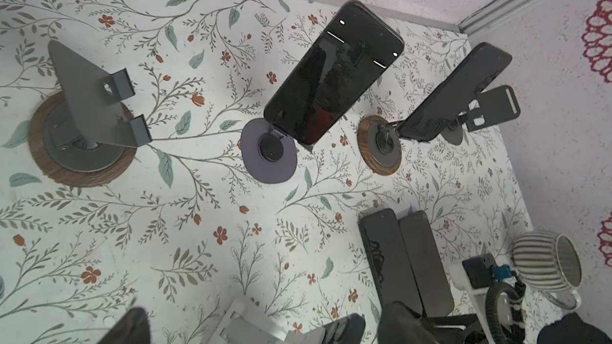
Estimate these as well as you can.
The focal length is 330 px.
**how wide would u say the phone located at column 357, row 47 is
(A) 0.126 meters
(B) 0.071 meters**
B

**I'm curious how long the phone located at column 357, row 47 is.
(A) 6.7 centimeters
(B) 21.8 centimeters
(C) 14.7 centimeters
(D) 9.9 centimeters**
C

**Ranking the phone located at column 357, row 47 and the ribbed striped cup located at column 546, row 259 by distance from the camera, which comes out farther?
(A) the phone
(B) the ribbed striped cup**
B

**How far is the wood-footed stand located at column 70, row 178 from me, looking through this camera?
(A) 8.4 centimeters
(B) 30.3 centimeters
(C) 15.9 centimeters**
B

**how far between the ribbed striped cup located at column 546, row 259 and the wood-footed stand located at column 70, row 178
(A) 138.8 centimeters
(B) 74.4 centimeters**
B

